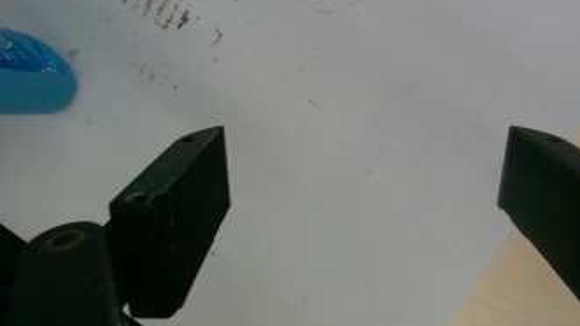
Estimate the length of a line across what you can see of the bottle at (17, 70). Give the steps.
Real size ≈ 6.3 cm
Edges: (17, 32), (17, 113)
Size in pixels = 113 - 32 = 81 px
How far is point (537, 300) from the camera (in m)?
0.303
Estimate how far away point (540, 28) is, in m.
0.287
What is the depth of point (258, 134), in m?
0.308
